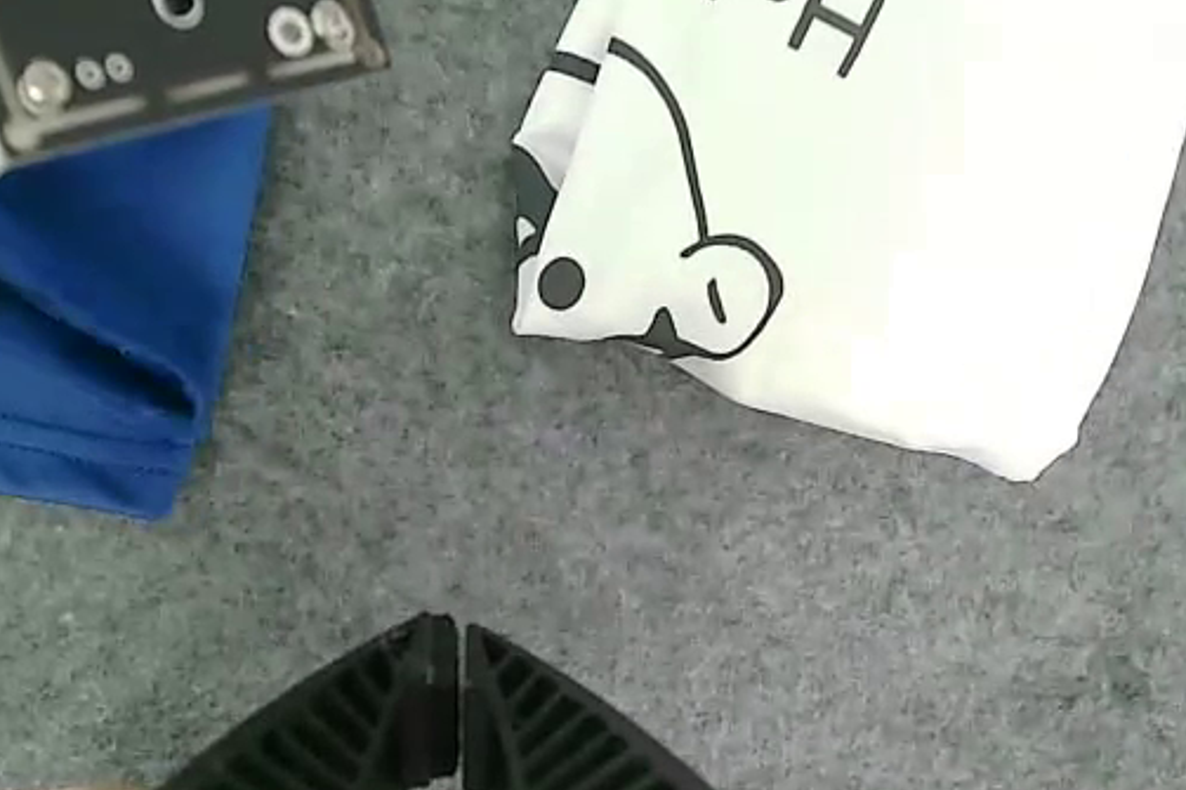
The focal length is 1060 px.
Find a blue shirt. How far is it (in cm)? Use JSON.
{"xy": [86, 357], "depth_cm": 21.7}
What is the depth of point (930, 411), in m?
0.25
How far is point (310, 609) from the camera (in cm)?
25.4
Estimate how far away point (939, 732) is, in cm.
29.4
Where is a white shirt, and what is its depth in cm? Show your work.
Position in the image: (937, 170)
Edge pixels: (568, 20), (1164, 209)
Apparent span = sqrt((1164 - 568)^2 + (209 - 20)^2) = 625 px
Physical span: about 14.2 cm
Distance from the camera = focal length * physical span / apparent span = 1060 * 14.2 / 625 = 24.1 cm
